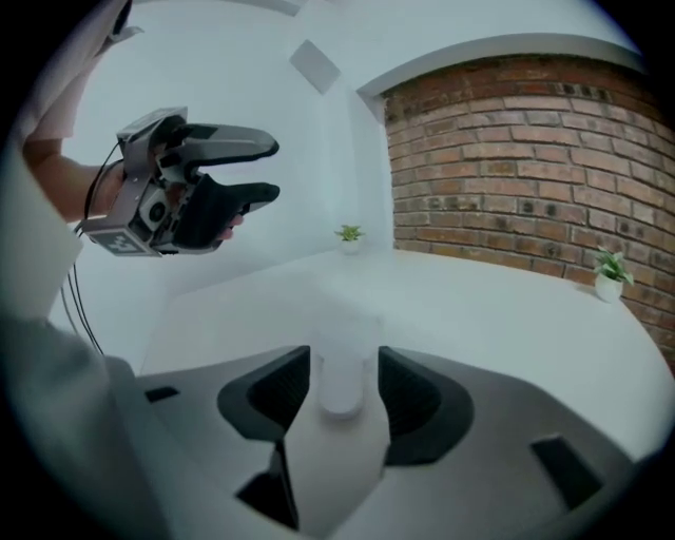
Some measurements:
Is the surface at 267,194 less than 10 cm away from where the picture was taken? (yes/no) no
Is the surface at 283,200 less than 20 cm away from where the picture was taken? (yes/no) no
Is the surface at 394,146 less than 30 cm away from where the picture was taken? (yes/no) no
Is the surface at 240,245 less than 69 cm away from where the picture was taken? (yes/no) yes
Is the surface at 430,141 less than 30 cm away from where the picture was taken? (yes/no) no
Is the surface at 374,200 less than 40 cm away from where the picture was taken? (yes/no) no
